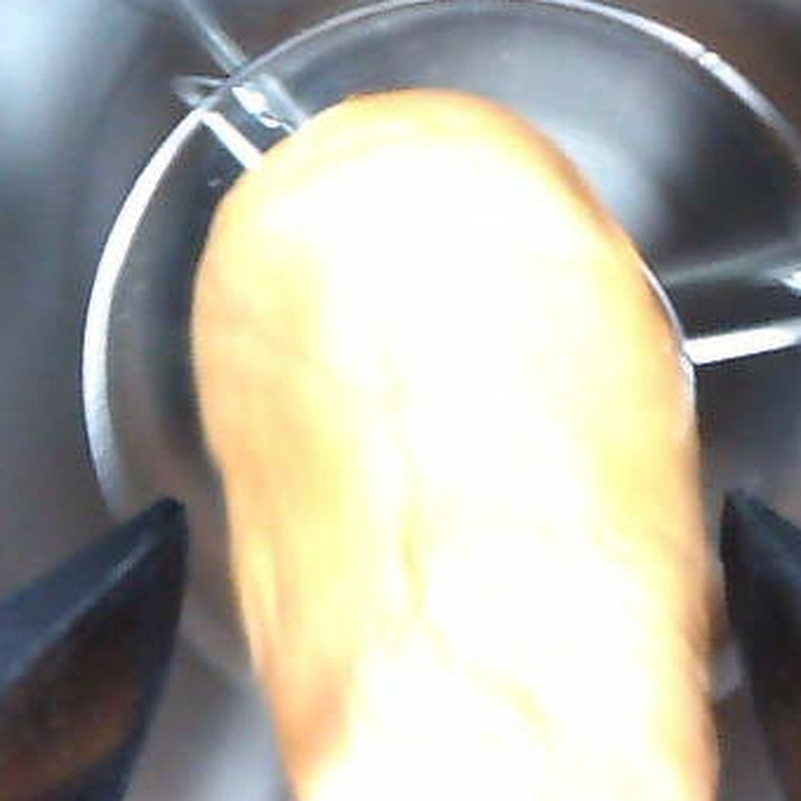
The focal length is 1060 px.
[request] displacement to the orange-brown potato, fingertip origin, gripper axes
Options: 0.002 m left, 0.025 m down, 0.012 m back | 0.002 m left, 0.025 m up, 0.012 m back
[reply] 0.002 m left, 0.025 m up, 0.012 m back
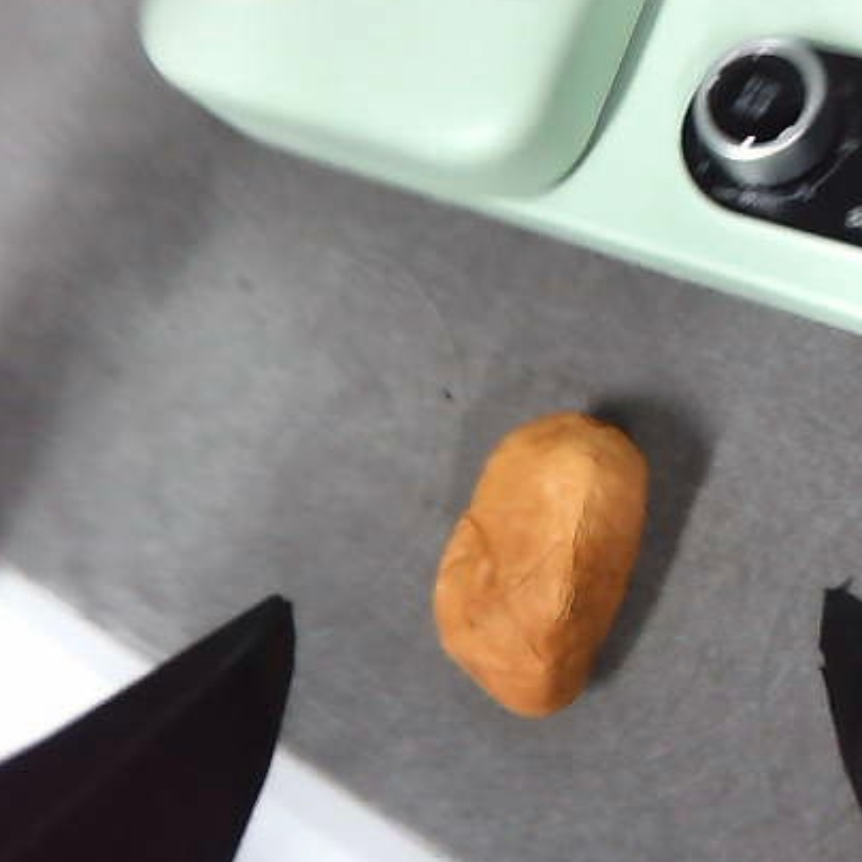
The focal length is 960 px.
[request] displacement to the knob at (763, 111), fingertip origin, gripper axes
Options: 0.052 m right, 0.051 m down, 0.148 m forward | 0.052 m left, 0.051 m up, 0.148 m forward | 0.052 m left, 0.051 m down, 0.148 m forward | 0.052 m right, 0.051 m up, 0.148 m forward
[reply] 0.052 m right, 0.051 m up, 0.148 m forward
